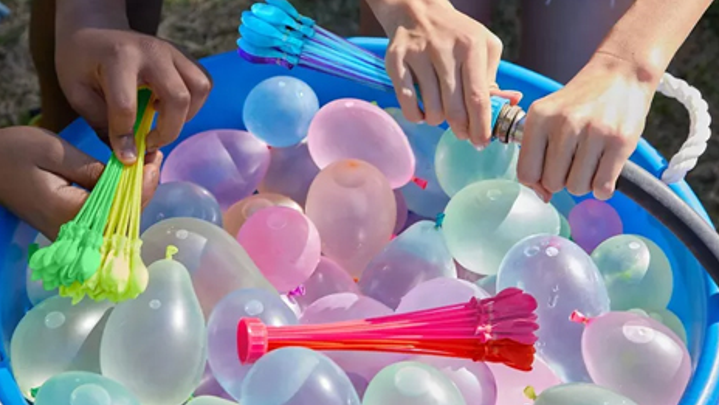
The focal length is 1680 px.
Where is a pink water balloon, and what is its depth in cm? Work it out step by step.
Pixel: (352, 213)
Edge pixels: (346, 160), (358, 275)
Span in the image = √((358 − 346)² + (275 − 160)²) = 116 px
True span ≈ 7.1 cm
Distance from the camera = focal length × true span ÷ span in the image = 1680 × 7.1 ÷ 116 = 102.8 cm
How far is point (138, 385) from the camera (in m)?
0.94
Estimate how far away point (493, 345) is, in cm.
92.1
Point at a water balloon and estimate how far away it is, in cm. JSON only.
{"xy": [157, 340], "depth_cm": 92.6}
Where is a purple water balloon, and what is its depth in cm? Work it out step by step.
Pixel: (219, 163)
Edge pixels: (165, 163), (268, 165)
Span in the image = √((268 − 165)² + (165 − 163)²) = 103 px
True span ≈ 6.7 cm
Distance from the camera = focal length × true span ÷ span in the image = 1680 × 6.7 ÷ 103 = 109.3 cm
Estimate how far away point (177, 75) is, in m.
0.94
